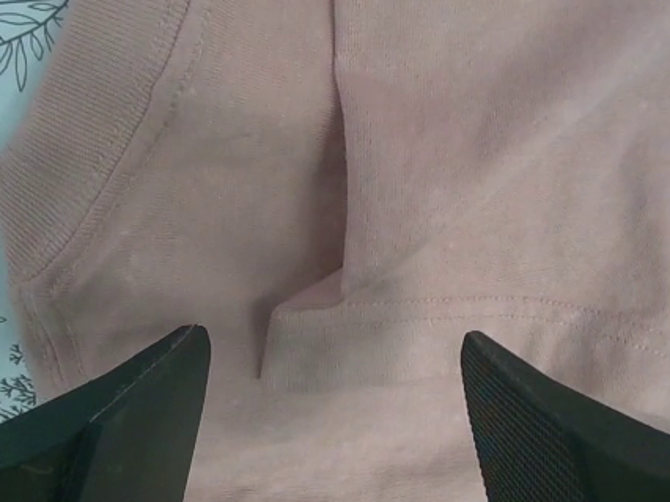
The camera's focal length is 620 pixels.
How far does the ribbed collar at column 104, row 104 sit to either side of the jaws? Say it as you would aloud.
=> Left: five centimetres
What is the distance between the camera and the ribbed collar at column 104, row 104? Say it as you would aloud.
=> Fourteen centimetres
